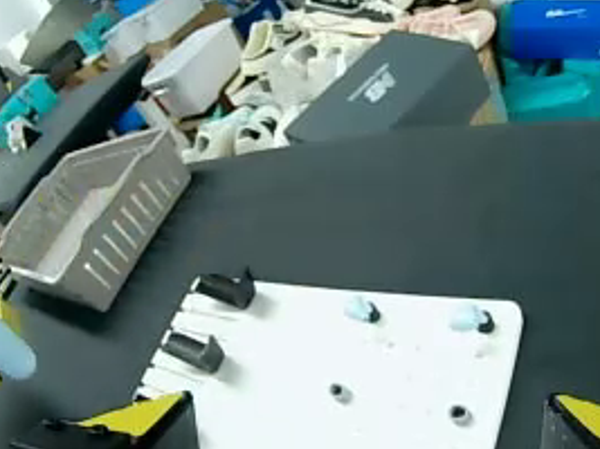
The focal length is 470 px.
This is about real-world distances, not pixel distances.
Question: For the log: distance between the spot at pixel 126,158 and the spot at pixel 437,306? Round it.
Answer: about 21 inches

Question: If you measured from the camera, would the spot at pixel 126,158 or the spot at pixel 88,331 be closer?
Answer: the spot at pixel 88,331

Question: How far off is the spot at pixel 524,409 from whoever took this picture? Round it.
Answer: about 9 inches

